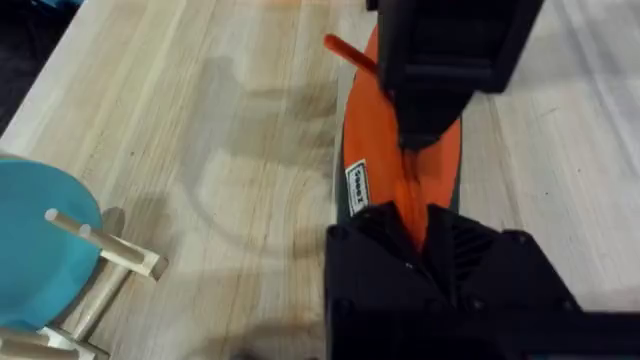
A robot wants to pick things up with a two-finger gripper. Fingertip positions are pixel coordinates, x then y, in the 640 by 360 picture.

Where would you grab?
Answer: [[322, 120], [375, 60]]

